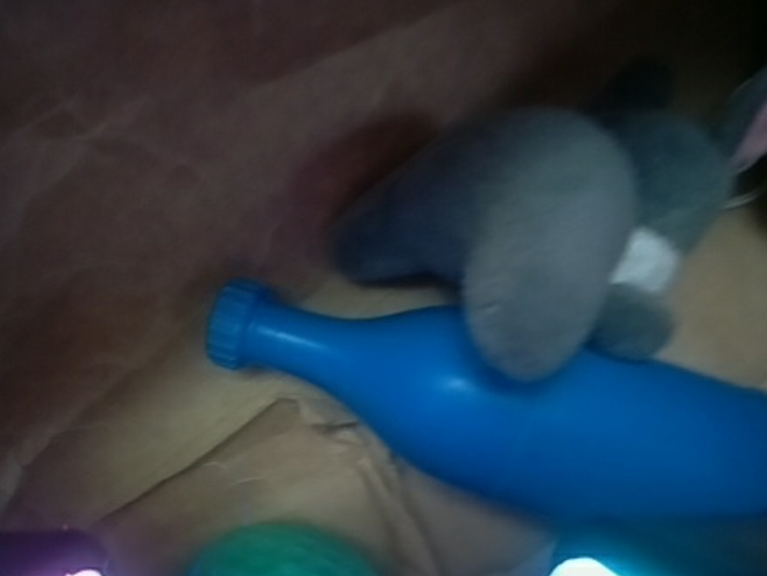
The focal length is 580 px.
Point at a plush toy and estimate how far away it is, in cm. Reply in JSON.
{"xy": [562, 216], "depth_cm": 7.9}
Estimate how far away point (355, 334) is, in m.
0.110
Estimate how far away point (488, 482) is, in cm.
10.4
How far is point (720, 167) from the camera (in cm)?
9.8
